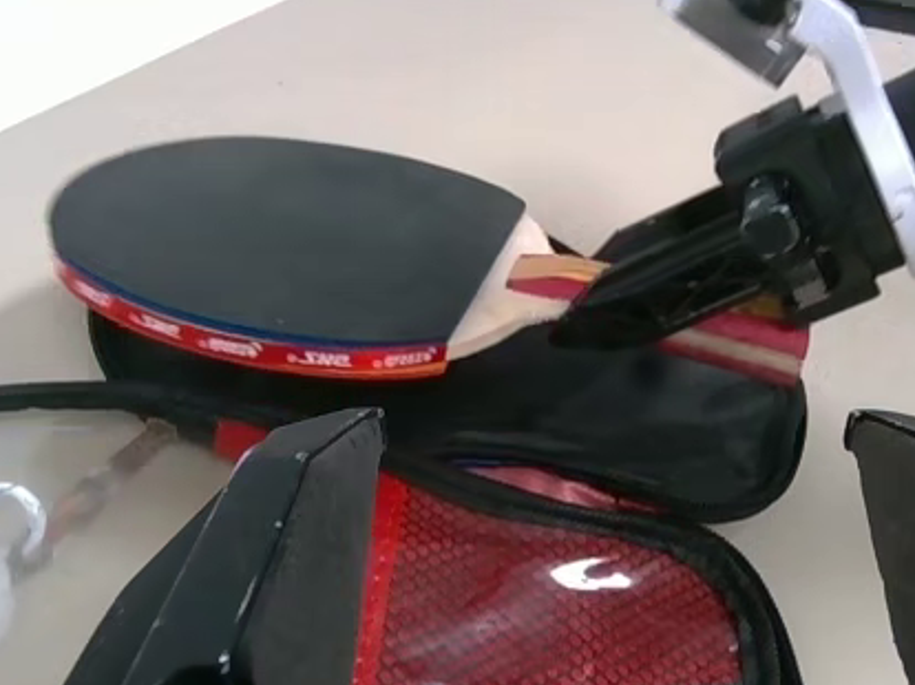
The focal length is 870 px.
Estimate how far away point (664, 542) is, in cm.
25.0
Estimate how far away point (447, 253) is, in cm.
29.5
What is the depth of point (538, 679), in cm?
21.3
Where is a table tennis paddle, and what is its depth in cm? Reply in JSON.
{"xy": [270, 255], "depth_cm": 27.9}
